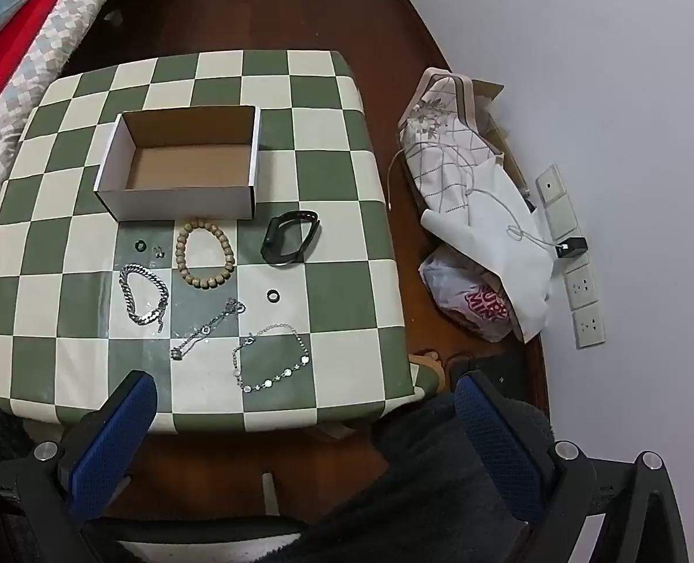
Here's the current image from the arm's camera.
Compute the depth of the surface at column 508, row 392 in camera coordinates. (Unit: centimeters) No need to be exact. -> Roughly 87 cm.
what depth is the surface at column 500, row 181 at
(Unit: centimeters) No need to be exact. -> It's 85 cm away.
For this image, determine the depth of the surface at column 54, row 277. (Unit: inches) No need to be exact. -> 13 in.
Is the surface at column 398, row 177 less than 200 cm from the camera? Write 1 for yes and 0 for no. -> 1
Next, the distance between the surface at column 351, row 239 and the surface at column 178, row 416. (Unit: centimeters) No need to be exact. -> About 28 cm apart.
